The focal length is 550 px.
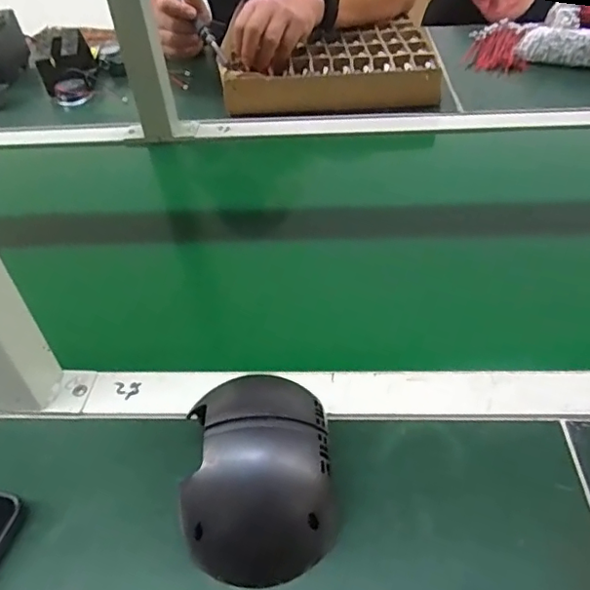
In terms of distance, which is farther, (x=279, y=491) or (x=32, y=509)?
(x=32, y=509)

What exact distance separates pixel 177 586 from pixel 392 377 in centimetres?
20.6

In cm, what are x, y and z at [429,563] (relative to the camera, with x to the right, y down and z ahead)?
(7.7, 15.4, 31.8)

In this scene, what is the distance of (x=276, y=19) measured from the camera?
0.726m

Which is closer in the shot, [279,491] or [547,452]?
[279,491]

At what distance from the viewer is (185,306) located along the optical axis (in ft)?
2.772

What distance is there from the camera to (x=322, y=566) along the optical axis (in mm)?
323

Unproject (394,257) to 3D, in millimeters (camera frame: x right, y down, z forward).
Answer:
(166, -62, 912)

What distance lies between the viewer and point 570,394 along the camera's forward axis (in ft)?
1.310

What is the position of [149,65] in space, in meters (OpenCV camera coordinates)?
(-0.181, -0.286, 0.684)

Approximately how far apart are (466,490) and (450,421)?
5.4cm

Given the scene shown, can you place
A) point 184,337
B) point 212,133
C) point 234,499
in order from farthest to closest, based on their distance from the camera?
point 184,337 > point 212,133 > point 234,499

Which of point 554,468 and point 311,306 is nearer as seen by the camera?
point 554,468

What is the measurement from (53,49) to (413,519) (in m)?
0.876

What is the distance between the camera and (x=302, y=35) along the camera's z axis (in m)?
0.758

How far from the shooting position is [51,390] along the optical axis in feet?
1.414

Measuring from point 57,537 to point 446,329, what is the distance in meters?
0.698

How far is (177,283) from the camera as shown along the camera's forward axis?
0.826 meters

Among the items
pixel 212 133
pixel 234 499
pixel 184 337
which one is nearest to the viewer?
pixel 234 499

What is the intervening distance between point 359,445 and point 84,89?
75.6 centimetres

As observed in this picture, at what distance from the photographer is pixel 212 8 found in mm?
1088

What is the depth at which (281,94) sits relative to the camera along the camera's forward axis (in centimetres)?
76.5

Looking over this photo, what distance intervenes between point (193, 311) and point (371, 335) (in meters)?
0.302
